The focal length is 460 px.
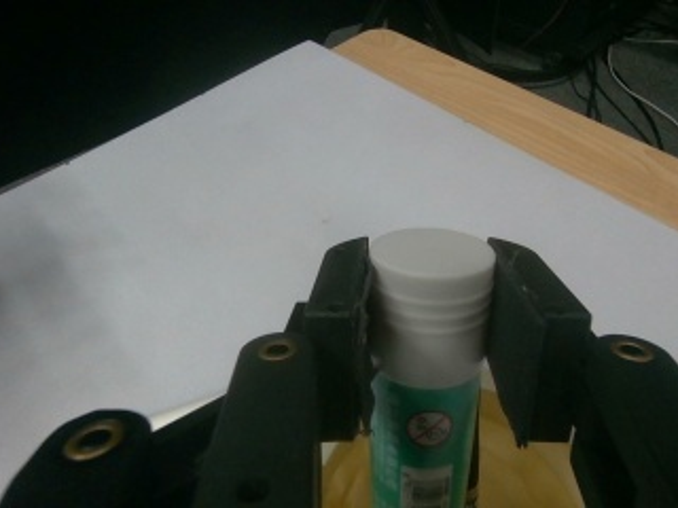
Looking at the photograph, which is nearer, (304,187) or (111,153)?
(304,187)

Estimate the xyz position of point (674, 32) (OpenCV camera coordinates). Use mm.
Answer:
(1188, -786, 1514)

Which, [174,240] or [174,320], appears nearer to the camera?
[174,320]

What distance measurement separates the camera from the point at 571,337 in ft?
0.224

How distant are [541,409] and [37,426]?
266 mm

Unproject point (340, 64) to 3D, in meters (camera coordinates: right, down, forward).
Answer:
(0.002, -0.178, 0.433)

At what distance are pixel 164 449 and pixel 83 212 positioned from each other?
328mm

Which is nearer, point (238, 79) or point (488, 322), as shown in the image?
point (488, 322)

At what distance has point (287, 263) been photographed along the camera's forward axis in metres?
0.296

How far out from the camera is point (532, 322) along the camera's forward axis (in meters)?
0.071

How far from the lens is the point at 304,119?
387 millimetres

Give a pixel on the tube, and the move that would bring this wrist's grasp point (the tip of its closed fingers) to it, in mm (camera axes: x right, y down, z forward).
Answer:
(431, 350), offset (-1, 12, -24)

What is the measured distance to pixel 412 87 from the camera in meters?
0.431

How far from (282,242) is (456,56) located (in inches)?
47.92

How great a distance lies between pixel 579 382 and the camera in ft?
0.221

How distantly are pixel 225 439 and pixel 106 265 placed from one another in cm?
29.2

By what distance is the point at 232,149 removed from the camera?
373 millimetres

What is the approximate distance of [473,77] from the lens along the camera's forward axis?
0.434m
